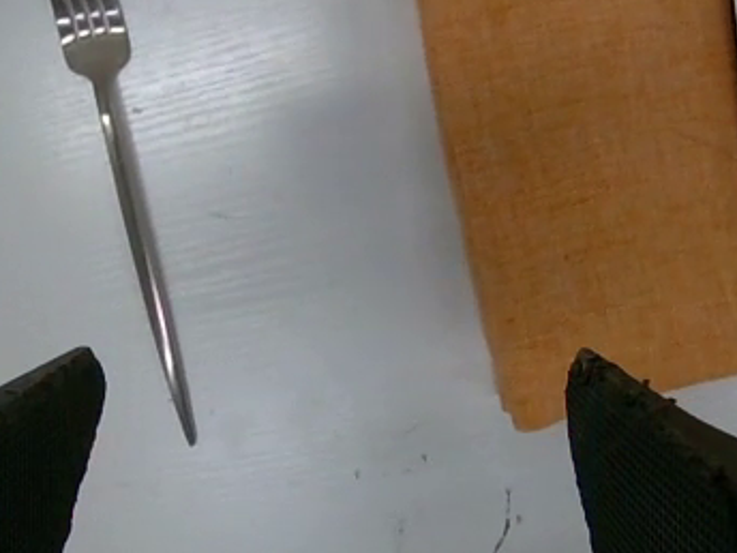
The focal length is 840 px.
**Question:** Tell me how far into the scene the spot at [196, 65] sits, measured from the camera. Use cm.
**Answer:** The depth is 34.3 centimeters.

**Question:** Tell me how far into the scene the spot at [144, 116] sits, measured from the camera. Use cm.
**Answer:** The depth is 34.8 centimeters.

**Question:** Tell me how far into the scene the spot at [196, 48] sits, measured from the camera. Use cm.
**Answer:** The depth is 34.1 centimeters.

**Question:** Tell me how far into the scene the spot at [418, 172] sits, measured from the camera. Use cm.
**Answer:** The depth is 35.6 centimeters.

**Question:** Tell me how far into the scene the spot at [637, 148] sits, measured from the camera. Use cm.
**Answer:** The depth is 34.2 centimeters.

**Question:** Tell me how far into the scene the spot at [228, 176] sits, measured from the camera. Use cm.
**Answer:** The depth is 35.5 centimeters.

